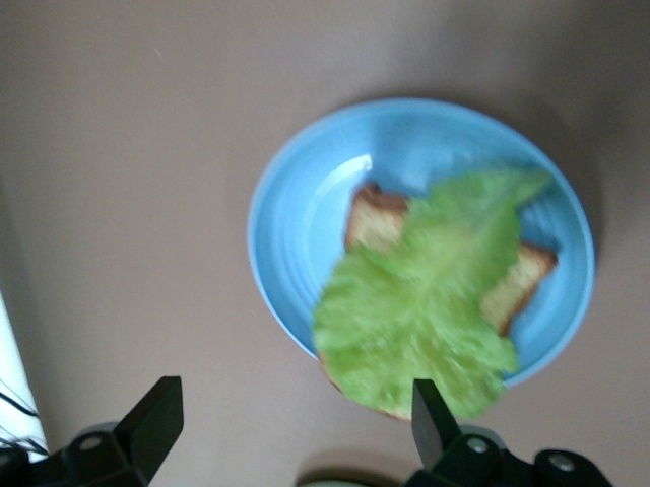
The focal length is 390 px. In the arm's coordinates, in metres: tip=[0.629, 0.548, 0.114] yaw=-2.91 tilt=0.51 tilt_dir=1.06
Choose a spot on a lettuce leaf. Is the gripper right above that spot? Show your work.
Lettuce leaf: at (398, 320)
Where the gripper would land: (341, 315)
Error right in the picture ≈ 0.029 m
Error up in the picture ≈ 0.002 m
Picture right, in the arm's axes = (cos(yaw), sin(yaw)) = (cos(-2.91), sin(-2.91)) = (-0.973, -0.230)
Picture up, in the arm's axes = (-sin(yaw), cos(yaw)) = (0.230, -0.973)
Move = error right · picture right + error up · picture up = 0.029 · (-0.973, -0.230) + 0.002 · (0.230, -0.973) = (-0.028, -0.009) m
New position = tip + move = (0.629, 0.548) + (-0.028, -0.009) = (0.601, 0.539) m
Length of the move = √((-0.028)² + (-0.009)²) = 0.029 m
Lined up (within 0.02 m)? 0.029 ≥ 0.02, so no
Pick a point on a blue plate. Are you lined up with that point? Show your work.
Blue plate: at (404, 144)
Where the gripper would land: (341, 315)
Error right in the picture ≈ 0.016 m
Error up in the picture ≈ 0.077 m
Picture right, in the arm's axes = (cos(yaw), sin(yaw)) = (cos(-2.91), sin(-2.91)) = (-0.973, -0.230)
Picture up, in the arm's axes = (-sin(yaw), cos(yaw)) = (0.230, -0.973)
Move = error right · picture right + error up · picture up = 0.016 · (-0.973, -0.230) + 0.077 · (0.230, -0.973) = (0.002, -0.079) m
New position = tip + move = (0.629, 0.548) + (0.002, -0.079) = (0.631, 0.469) m
Length of the move = √(0.002² + (-0.079)²) = 0.079 m
Lined up (within 0.02 m)? 0.079 ≥ 0.02, so no
